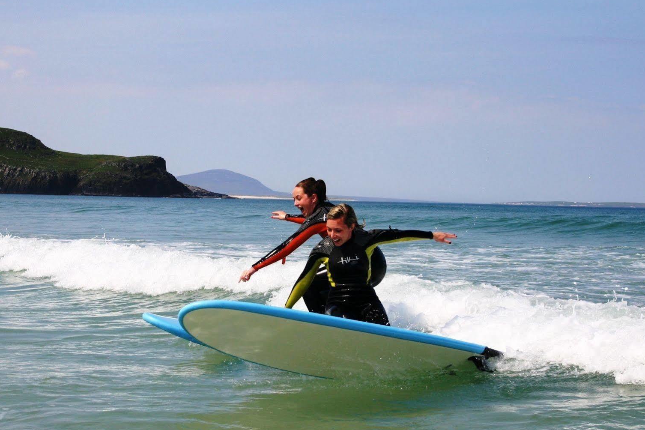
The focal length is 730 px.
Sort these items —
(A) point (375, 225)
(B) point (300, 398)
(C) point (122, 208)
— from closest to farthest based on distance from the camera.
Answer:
(B) point (300, 398), (A) point (375, 225), (C) point (122, 208)

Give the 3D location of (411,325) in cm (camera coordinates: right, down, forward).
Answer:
(103, 128, 848)

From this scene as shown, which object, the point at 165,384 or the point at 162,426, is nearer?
the point at 162,426

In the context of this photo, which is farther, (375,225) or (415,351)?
(375,225)

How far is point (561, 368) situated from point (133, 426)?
363cm

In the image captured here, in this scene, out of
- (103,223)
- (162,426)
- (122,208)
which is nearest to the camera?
(162,426)

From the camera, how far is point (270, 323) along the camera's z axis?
5432 mm

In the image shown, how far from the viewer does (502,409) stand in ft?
16.1

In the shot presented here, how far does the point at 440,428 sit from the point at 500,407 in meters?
0.66

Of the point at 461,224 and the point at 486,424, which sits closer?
the point at 486,424

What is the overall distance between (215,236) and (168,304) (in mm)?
12487

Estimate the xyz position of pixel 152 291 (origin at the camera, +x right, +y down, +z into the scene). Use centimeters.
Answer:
(-261, 117, 1107)

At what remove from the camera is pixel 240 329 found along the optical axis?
221 inches

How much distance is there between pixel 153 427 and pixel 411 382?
7.20ft

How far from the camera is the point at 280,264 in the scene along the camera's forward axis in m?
12.6

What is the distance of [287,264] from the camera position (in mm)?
12370

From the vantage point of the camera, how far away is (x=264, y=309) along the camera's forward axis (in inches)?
211

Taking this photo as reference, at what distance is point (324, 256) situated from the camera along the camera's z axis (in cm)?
594

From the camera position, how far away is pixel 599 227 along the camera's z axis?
27225mm

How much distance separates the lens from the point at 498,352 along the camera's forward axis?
19.6ft

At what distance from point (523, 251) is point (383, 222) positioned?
22.2 metres

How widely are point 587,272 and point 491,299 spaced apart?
5.09 metres

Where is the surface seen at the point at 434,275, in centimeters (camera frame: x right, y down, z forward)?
(183, 100, 1207)
